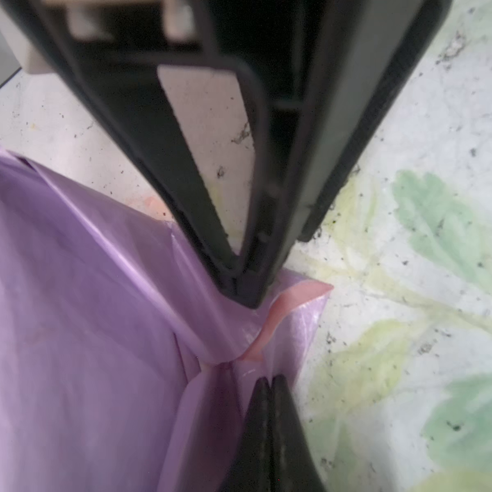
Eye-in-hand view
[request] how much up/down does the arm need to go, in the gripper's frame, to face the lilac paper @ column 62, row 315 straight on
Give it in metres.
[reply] Offset is 0.034 m up.
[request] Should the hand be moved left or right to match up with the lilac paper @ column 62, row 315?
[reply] The lilac paper @ column 62, row 315? left.
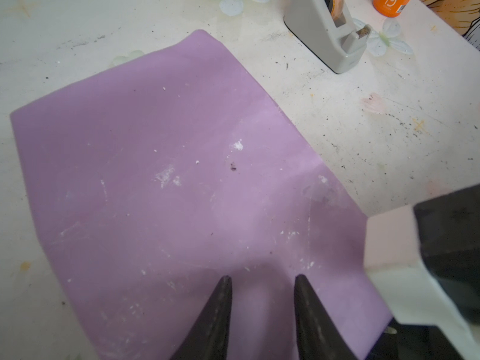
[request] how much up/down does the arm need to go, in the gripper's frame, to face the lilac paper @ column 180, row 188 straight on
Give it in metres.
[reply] Offset is 0.032 m up.
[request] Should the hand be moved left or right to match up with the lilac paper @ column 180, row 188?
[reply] The lilac paper @ column 180, row 188? left.
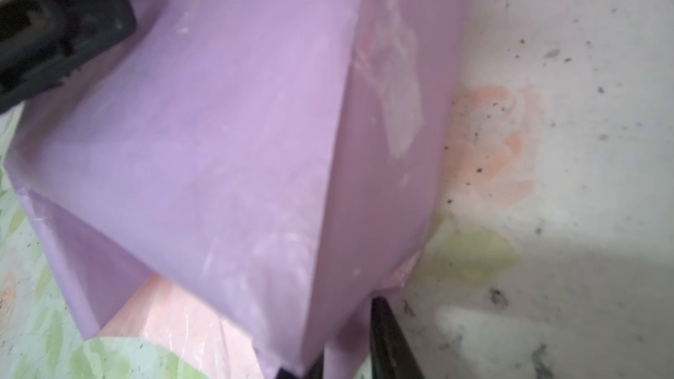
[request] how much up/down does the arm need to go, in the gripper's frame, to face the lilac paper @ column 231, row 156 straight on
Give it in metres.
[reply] Offset is 0.065 m up.
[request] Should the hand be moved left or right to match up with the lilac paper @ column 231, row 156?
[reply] The lilac paper @ column 231, row 156? left.
